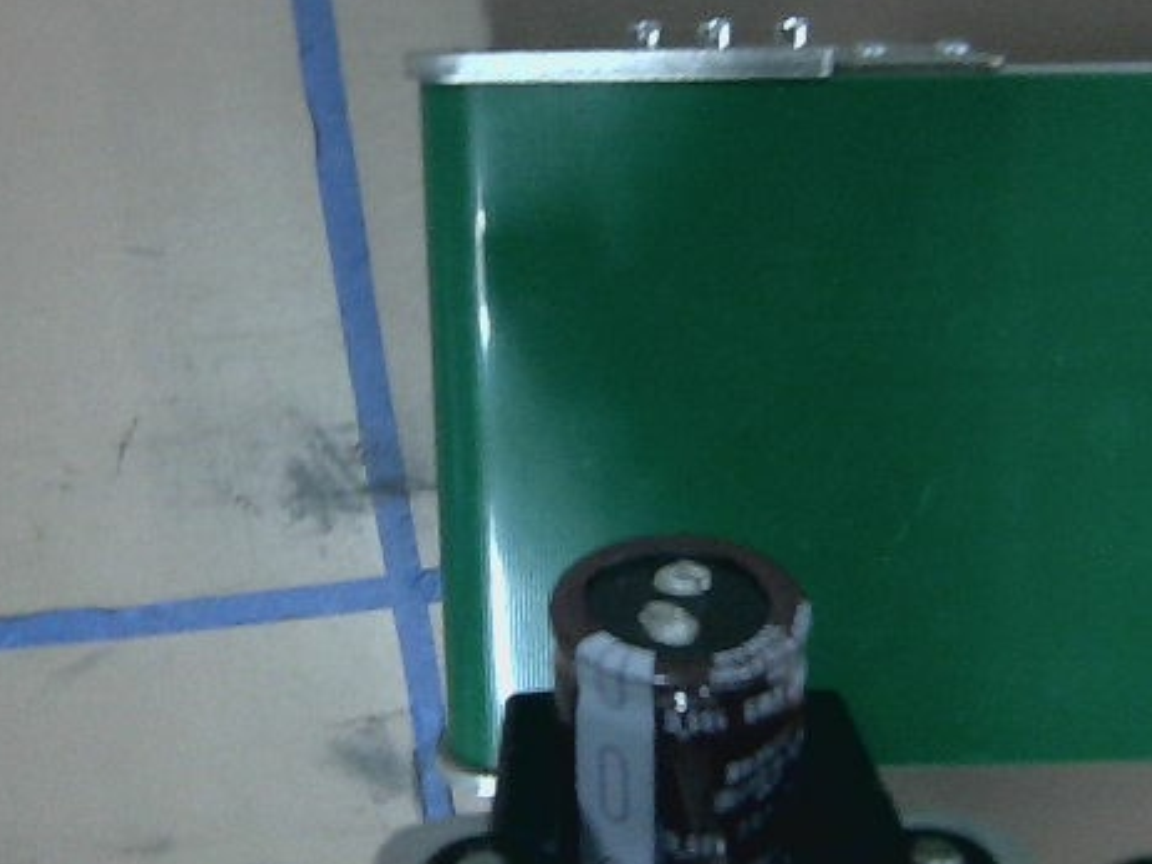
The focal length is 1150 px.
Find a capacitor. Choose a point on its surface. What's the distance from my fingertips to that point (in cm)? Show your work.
Where the fingertips would meet: at (670, 763), depth: about 16.0 cm
Capacitor: at (678, 631), depth: about 13.7 cm
Forward = object depth - fingertip depth = 13.7 - 16.0 = -2.3 cm
Right of the fingertips: about -0.1 cm
Down from the fingertips: about -2.4 cm
Distance = sqrt(forward^2 + right^2 + down^2) = sqrt((-2.3)^2 + (-0.1)^2 + (-2.4)^2) = 3.3 cm
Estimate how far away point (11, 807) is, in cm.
34.3
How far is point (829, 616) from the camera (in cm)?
24.8
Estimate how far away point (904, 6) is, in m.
0.279
